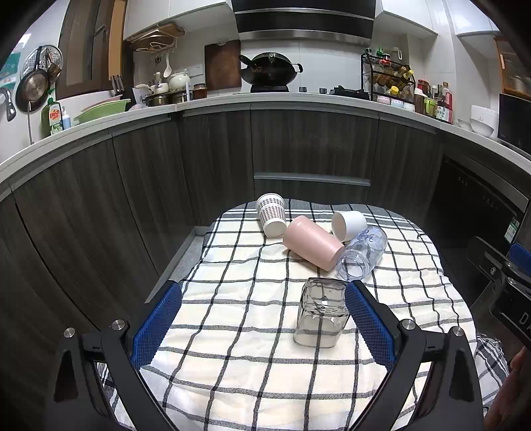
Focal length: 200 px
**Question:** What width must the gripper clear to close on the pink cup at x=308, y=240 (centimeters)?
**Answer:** Around 6.6 cm.

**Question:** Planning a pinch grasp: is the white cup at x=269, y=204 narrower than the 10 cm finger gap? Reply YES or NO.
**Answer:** YES.

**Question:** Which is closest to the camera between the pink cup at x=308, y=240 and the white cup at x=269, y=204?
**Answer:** The pink cup.

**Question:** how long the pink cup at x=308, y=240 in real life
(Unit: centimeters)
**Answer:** Around 11.5 cm.

